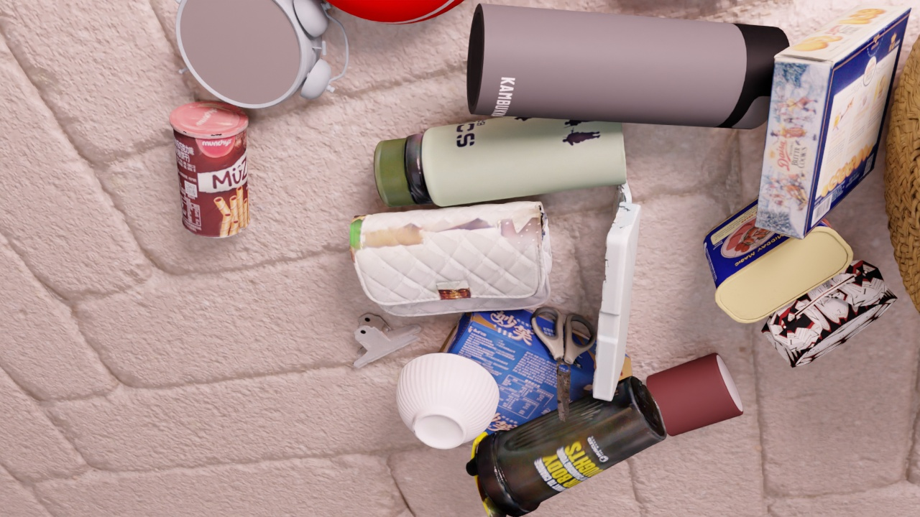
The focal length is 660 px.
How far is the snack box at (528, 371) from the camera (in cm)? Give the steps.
Edge pixels: (441, 350), (595, 350)
True size ~ 18.3 cm
Size in pixels = 595 - 441 = 154 px
Distance = focal length * true size / size in pixels = 660 * 18.3 / 154 = 78.4 cm
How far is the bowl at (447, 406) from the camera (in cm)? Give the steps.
Edge pixels: (396, 399), (499, 399)
True size ~ 11.4 cm
Size in pixels = 499 - 396 = 103 px
Distance = focal length * true size / size in pixels = 660 * 11.4 / 103 = 73.0 cm
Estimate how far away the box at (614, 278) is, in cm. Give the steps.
Edge pixels: (627, 184), (604, 400)
True size ~ 21.2 cm
Size in pixels = sqrt((627 - 604)**2 + (400 - 184)**2) = 217 px
Distance = focal length * true size / size in pixels = 660 * 21.2 / 217 = 64.5 cm
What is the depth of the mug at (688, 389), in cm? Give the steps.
Edge pixels: (657, 406), (733, 380)
True size ~ 9.3 cm
Size in pixels = sqrt((733 - 657)**2 + (406 - 380)**2) = 80 px
Distance = focal length * true size / size in pixels = 660 * 9.3 / 80 = 76.7 cm
